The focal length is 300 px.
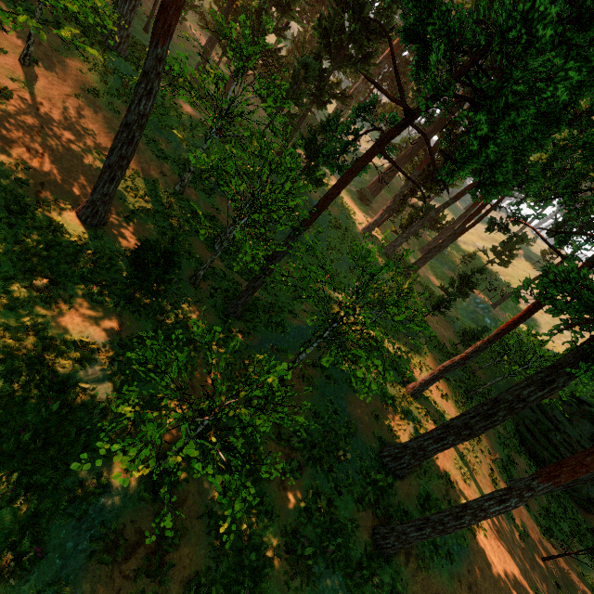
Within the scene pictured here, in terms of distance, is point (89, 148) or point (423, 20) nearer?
point (423, 20)

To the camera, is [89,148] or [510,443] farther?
[510,443]

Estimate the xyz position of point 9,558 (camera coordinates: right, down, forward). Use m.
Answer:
(-5.44, 4.95, 5.62)

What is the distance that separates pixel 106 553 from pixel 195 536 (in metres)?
2.03

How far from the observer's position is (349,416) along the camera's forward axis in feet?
46.7

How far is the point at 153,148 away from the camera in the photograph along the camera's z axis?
65.2 ft

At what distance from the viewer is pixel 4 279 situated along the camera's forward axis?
29.2 feet

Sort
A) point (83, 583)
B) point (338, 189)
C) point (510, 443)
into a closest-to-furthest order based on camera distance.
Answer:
point (83, 583)
point (338, 189)
point (510, 443)

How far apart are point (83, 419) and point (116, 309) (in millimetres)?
4044

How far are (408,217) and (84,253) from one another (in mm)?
29688

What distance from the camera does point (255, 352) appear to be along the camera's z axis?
14.3 meters

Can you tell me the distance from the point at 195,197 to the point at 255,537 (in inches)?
737

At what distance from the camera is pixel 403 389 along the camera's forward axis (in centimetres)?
1788

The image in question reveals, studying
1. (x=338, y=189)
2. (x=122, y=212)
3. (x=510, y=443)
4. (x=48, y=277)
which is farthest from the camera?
(x=510, y=443)

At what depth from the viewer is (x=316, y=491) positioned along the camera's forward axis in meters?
10.6

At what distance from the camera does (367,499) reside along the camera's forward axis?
11.3 m

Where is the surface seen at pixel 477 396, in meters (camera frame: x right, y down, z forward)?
(14.09, 7.79, 23.19)

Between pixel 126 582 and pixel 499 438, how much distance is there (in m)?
24.2

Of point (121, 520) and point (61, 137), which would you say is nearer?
point (121, 520)

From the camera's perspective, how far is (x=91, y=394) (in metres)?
8.40

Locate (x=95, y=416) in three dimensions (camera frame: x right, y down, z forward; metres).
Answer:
(-5.44, 3.22, 8.01)

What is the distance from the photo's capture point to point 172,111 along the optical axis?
22844 millimetres

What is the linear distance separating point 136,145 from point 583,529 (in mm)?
37152
